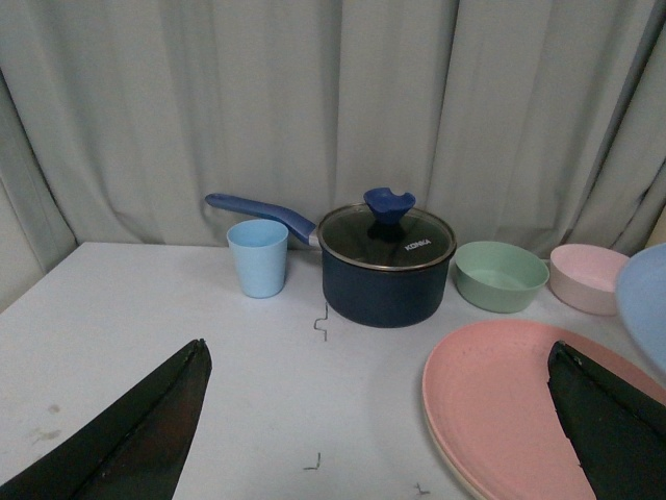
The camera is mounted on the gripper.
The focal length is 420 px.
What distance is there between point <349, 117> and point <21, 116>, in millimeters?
420 millimeters
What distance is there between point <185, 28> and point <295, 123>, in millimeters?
161 millimeters
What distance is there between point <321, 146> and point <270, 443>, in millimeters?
357 millimeters
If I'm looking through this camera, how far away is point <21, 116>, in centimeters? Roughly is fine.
53 centimeters
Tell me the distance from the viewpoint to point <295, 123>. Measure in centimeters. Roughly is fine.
53 centimeters
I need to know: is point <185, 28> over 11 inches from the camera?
yep
